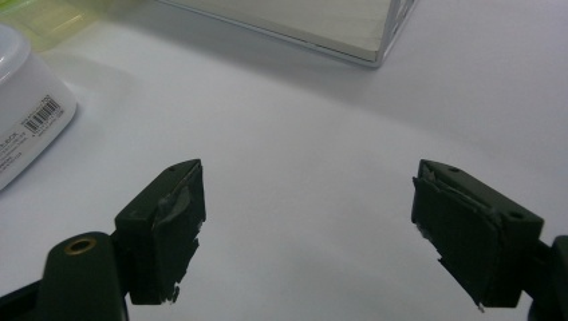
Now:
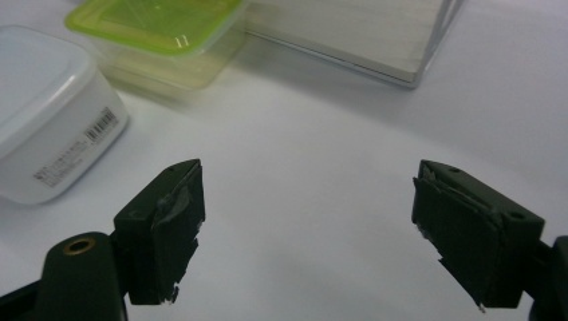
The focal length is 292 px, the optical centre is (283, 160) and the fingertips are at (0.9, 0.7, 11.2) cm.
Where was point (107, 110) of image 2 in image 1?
[49, 98]
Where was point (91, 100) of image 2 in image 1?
[28, 87]
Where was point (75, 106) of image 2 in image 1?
[6, 93]
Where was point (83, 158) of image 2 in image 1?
[23, 152]
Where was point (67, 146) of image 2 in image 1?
[3, 138]
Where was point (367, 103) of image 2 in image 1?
[329, 84]
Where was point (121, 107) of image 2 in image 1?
[67, 95]
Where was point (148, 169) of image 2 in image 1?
[102, 162]
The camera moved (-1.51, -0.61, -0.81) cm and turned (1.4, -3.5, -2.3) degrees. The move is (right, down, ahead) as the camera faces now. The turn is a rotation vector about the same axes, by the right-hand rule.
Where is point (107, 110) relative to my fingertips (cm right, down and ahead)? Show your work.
Same point in image 1: (49, 98)
Lens distortion: small
Corrected for the turn = (49, 98) rotated by (-1.4, 3.5, 2.3) degrees = (80, 99)
Parallax in x = 80 − 107 = -27 px
Pixels from centre = 80 − 283 = -203 px
Depth = (focal length × move right − pixels from centre × move ahead) / parallax = (292 × (-1.51) − (-203) × (-0.81)) / (-27) = (-440.92 − 164.43) / (-27) = -605.35 / (-27) = 22.4 cm
Right of the camera = (x − centre x) × depth / focal length = (107 − 283) × 22.4 / 292 = -13.5 cm
Down from the camera = (y − centre y) × depth / focal length = (110 − 160) × 22.4 / 292 = -3.8 cm
Offset = (right, down, depth) − fingertips = (-13.5, -3.8, 22.4) − (0.9, 0.7, 11.2) = (-14.4, -4.5, 11.2) cm
Between the fingers? no
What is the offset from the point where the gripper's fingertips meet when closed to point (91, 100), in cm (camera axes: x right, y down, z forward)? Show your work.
Same point in image 1: (28, 87)
Lens distortion: small
Corrected for the turn = (28, 87) rotated by (-1.4, 3.5, 2.3) degrees = (62, 89)
Parallax in x = 62 − 91 = -29 px
Pixels from centre = 62 − 283 = -221 px
Depth = (focal length × move right − pixels from centre × move ahead) / parallax = (292 × (-1.51) − (-221) × (-0.81)) / (-29) = (-440.92 − 179.01) / (-29) = -619.93 / (-29) = 21.4 cm
Right of the camera = (x − centre x) × depth / focal length = (91 − 283) × 21.4 / 292 = -14.1 cm
Down from the camera = (y − centre y) × depth / focal length = (100 − 160) × 21.4 / 292 = -4.4 cm
Offset = (right, down, depth) − fingertips = (-14.1, -4.4, 21.4) − (0.9, 0.7, 11.2) = (-15.0, -5.1, 10.2) cm
Between the fingers? no
